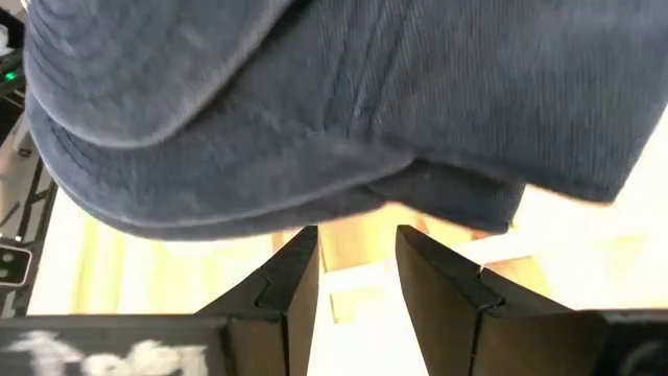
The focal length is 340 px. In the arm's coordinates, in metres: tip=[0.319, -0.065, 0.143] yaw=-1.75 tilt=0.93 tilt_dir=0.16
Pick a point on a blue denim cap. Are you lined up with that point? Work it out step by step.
Blue denim cap: at (312, 104)
Spot straight below the gripper: (436, 309)
Gap right in the picture ≈ 0.002 m
Gap up in the picture ≈ 0.021 m
Picture right, in the arm's axes = (cos(yaw), sin(yaw)) = (cos(-1.75), sin(-1.75)) = (-0.178, -0.984)
Picture up, in the arm's axes = (-sin(yaw), cos(yaw)) = (0.984, -0.178)
Move = gap right × picture right + gap up × picture up = 0.002 × (-0.178, -0.984) + 0.021 × (0.984, -0.178) = (0.020, -0.006) m
New position = tip + move = (0.319, -0.065) + (0.020, -0.006) = (0.339, -0.071) m
Distance to move = √(0.020² + (-0.006)²) = 0.021 m
Lined up (within 0.02 m)? 0.021 ≥ 0.02, so no
